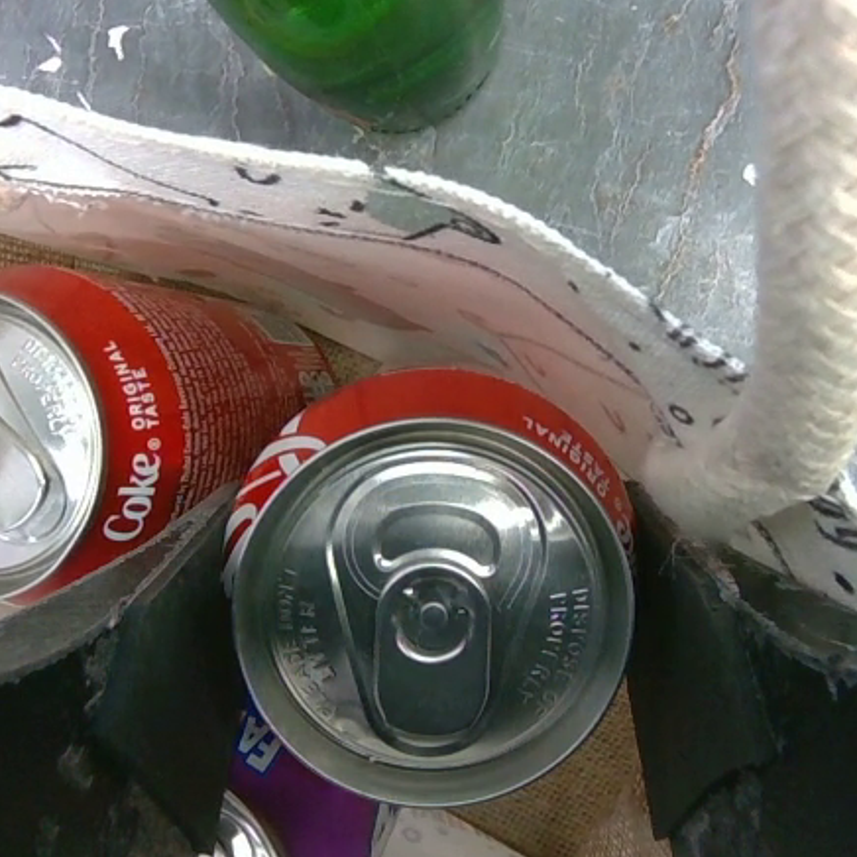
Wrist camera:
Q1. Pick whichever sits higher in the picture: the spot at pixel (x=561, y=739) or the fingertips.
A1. The fingertips.

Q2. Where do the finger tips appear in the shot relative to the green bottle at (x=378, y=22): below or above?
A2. Below.

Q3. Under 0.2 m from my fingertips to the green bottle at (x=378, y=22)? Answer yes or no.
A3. Yes.

